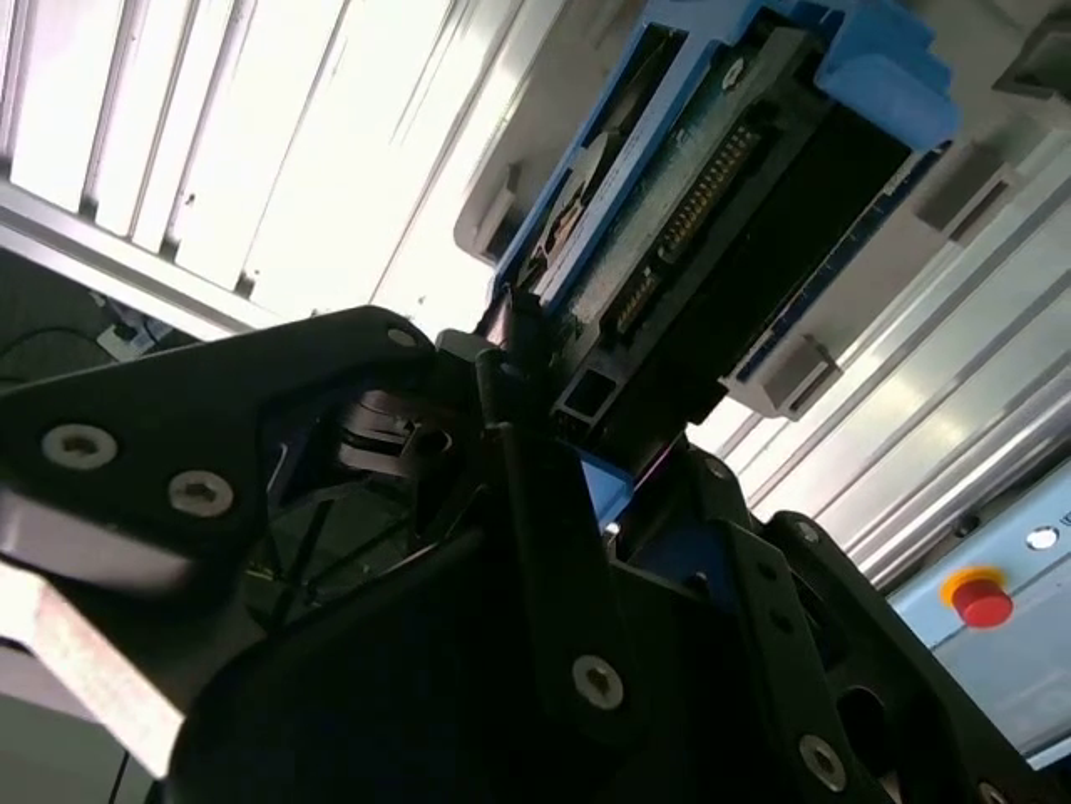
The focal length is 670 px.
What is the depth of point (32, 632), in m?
0.065
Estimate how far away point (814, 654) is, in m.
0.083
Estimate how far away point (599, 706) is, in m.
0.062
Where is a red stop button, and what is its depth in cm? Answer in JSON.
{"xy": [983, 603], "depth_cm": 38.5}
